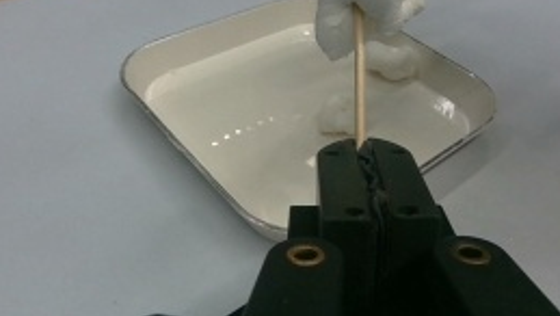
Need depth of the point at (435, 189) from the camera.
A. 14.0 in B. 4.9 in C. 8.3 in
C.
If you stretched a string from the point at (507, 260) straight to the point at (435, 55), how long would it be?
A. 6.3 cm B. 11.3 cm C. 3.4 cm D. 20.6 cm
D.
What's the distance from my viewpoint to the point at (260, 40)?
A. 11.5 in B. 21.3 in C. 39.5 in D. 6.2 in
A.
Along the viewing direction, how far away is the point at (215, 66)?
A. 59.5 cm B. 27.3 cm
B.
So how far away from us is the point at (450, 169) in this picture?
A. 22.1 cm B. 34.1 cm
A.
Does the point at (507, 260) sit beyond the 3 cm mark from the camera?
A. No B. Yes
B.
